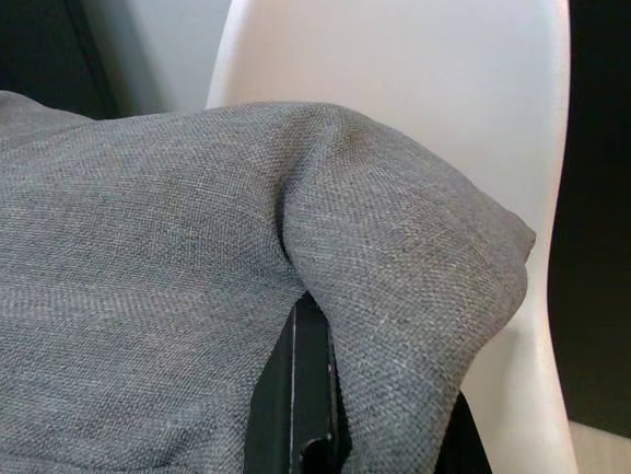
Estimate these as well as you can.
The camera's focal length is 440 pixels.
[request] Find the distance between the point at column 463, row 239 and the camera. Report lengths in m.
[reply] About 0.087 m from the camera.
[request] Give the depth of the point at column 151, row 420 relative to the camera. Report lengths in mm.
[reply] It's about 87 mm away.
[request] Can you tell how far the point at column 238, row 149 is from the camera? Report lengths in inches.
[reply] Roughly 4.4 in.
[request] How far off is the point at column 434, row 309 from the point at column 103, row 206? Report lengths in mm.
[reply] Straight line: 83 mm.
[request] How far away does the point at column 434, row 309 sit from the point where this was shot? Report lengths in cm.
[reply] Approximately 7.1 cm.
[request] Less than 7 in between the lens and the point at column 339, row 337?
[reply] Yes.
